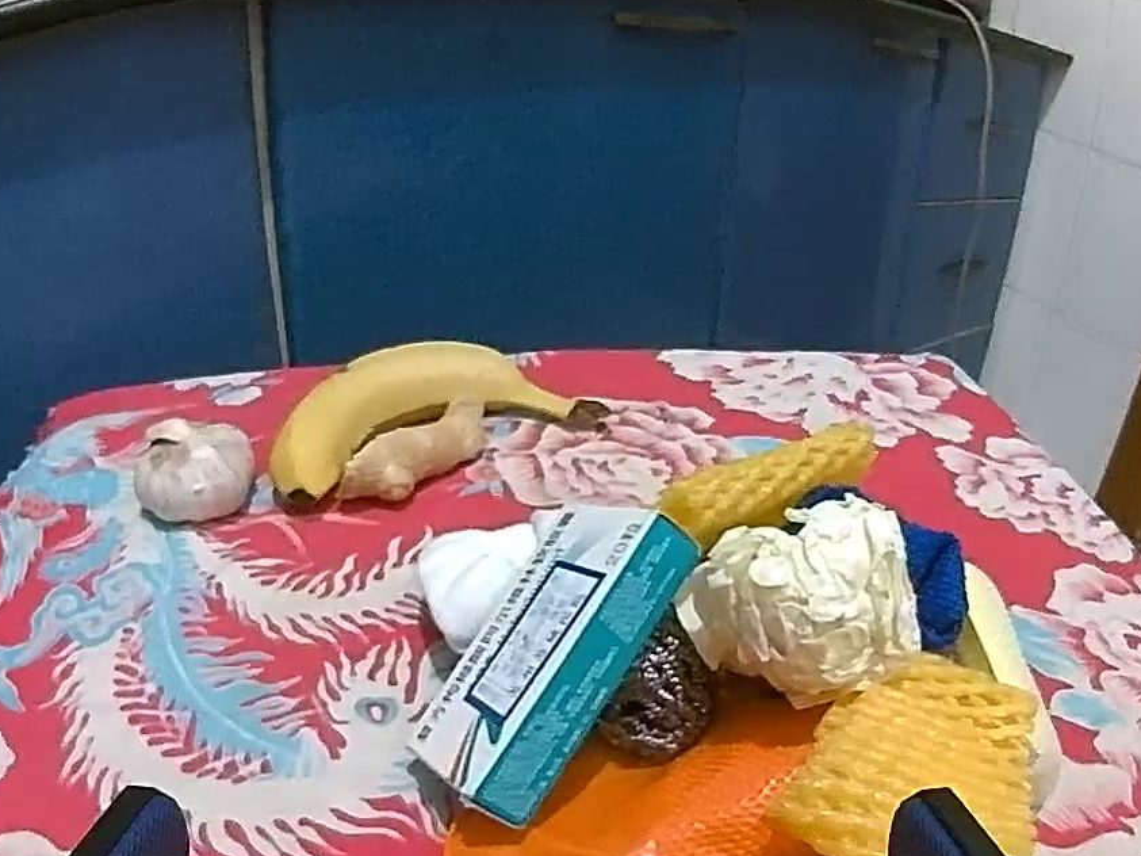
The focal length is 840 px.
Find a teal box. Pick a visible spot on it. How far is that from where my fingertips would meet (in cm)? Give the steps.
Where the fingertips would meet: at (543, 771), depth: about 13.1 cm
Teal box: at (575, 619), depth: about 21.3 cm
Forward = object depth - fingertip depth = 21.3 - 13.1 = 8.2 cm
Right of the fingertips: about 0.8 cm
Down from the fingertips: about -1.8 cm
Straight-line distance = sqrt(forward^2 + right^2 + down^2) = sqrt(8.2^2 + 0.8^2 + (-1.8)^2) = 8.4 cm
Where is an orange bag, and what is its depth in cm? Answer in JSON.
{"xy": [628, 845], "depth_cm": 20.1}
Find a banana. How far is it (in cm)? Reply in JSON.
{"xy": [387, 386], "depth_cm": 38.8}
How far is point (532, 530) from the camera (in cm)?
28.2
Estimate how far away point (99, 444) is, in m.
0.40
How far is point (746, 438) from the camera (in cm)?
41.0
